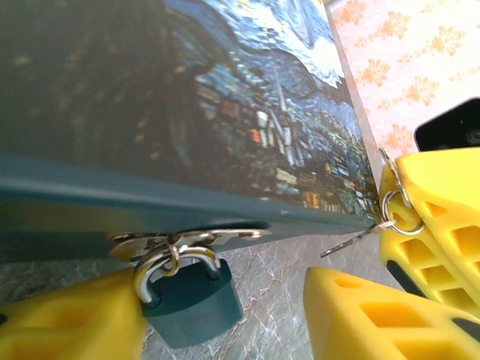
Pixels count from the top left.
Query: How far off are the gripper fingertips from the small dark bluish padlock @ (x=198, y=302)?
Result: I estimate 15 millimeters.
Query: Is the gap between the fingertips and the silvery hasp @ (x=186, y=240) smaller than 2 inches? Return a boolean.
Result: True
